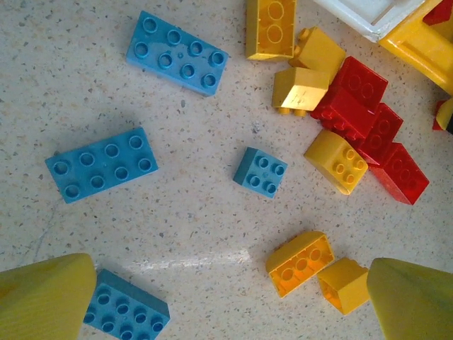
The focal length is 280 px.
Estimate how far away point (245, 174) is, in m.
0.219
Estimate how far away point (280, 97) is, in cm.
22.1
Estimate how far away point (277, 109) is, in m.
0.236
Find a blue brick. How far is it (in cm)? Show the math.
Position in the image: (102, 172)
Edge pixels: (55, 182), (150, 146)
Size in pixels = √((150 - 55)² + (182 - 146)²) = 102 px
Physical size ≈ 6.3 cm
Distance from the camera = focal length · physical size / size in pixels = 280 · 6.3 / 102 = 17.3 cm
